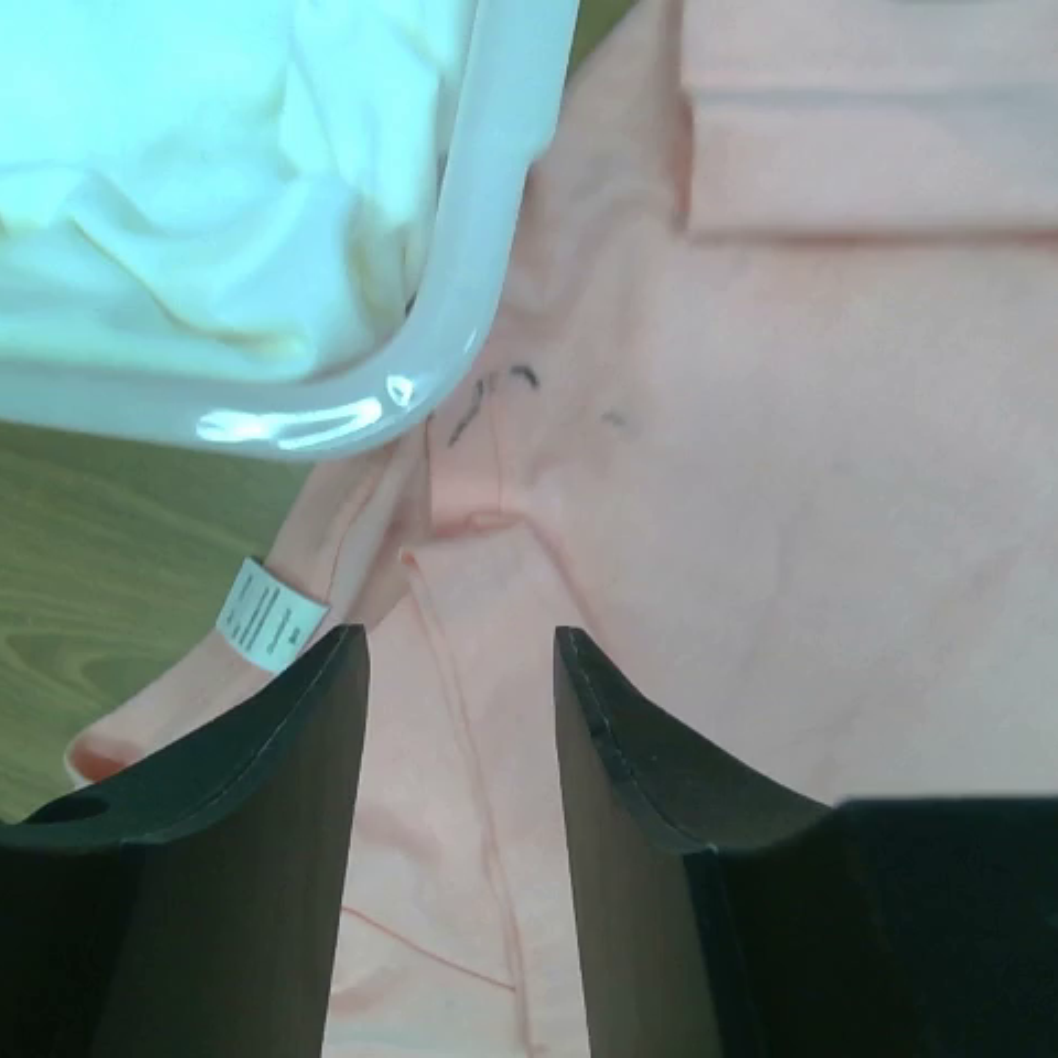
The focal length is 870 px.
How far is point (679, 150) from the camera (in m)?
0.246
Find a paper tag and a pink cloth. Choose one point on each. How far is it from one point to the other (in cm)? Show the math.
Paper tag: pixel (265, 622), depth ≈ 25.6 cm
Pink cloth: pixel (858, 490), depth ≈ 24.9 cm
Difference in the image plane ≈ 17.8 cm
Depth difference = 25.6 − 24.9 = 0.7 cm
Distance = √(difference in the image plane² + depth difference²) = √(17.8² + 0.7²) = 17.8 cm
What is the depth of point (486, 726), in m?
0.266
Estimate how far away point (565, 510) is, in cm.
25.8
